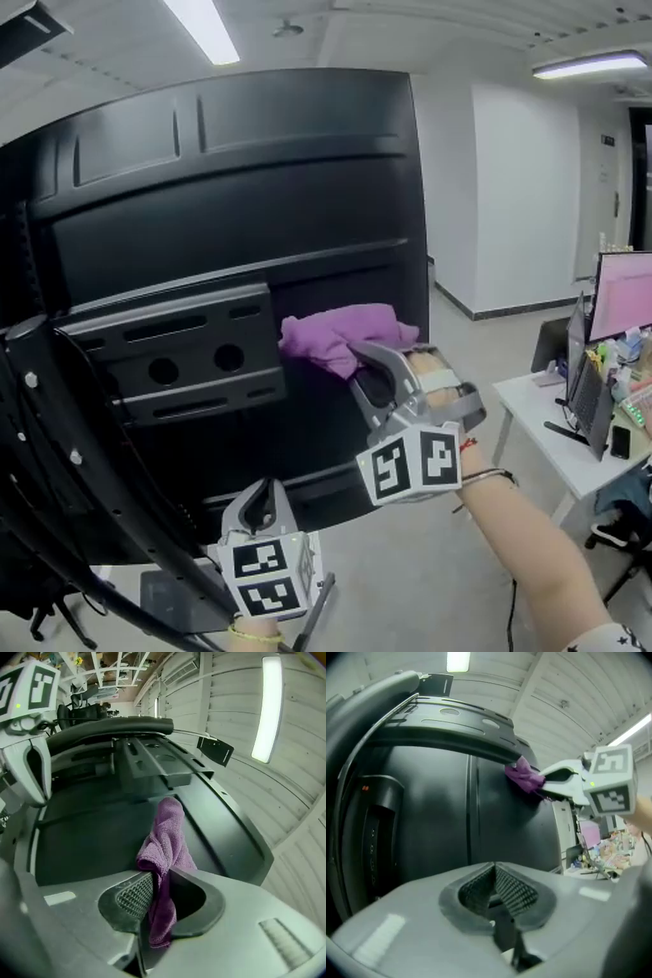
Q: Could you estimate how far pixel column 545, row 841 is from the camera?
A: 21.8 centimeters
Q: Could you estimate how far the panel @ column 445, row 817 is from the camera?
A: 14.9 centimeters
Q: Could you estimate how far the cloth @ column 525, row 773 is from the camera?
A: 19.4 centimeters
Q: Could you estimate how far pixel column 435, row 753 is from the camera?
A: 17.1 centimeters
